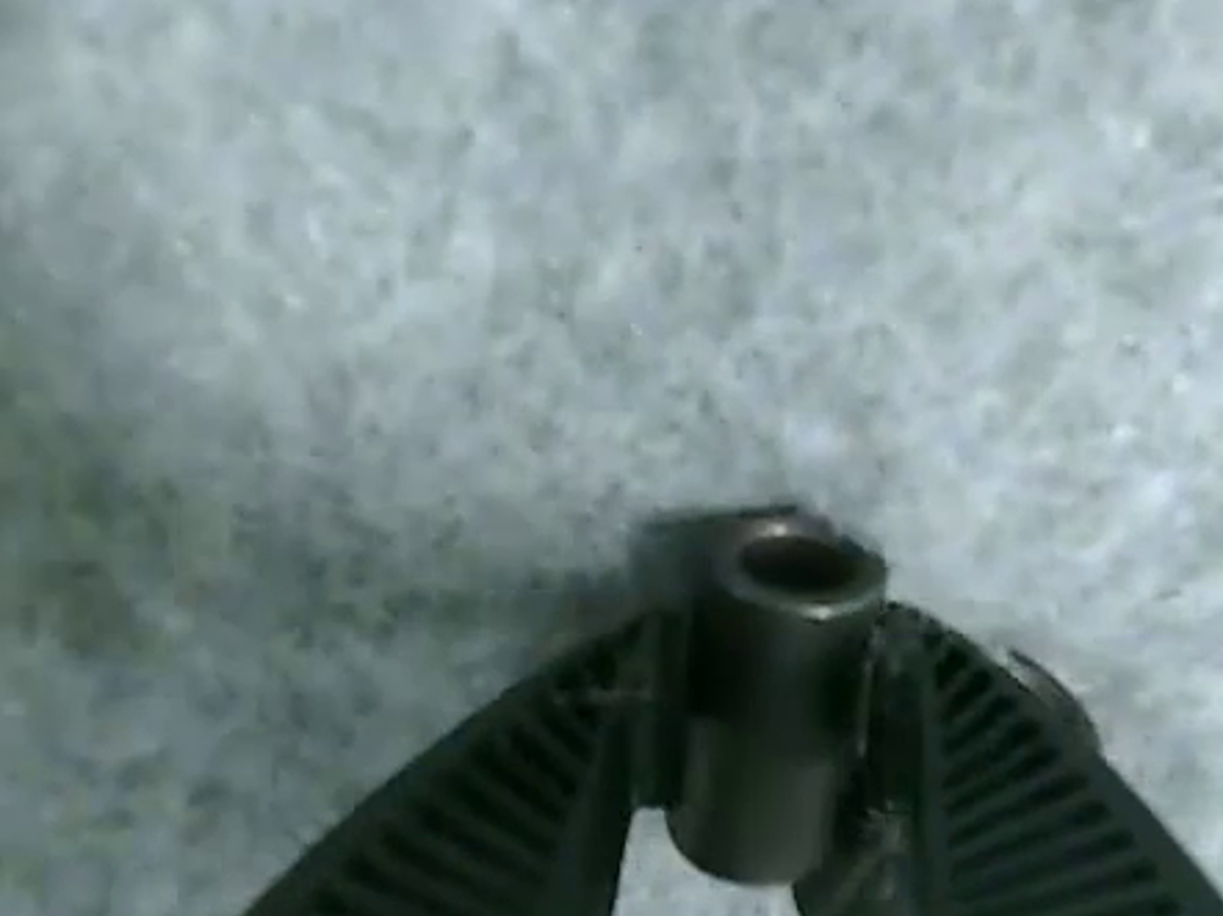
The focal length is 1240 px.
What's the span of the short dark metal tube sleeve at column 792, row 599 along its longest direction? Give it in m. Approx. 0.035 metres.
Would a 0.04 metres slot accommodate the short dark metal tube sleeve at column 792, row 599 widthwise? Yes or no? Yes.
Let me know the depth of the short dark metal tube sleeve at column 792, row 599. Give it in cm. Approx. 10.8 centimetres.
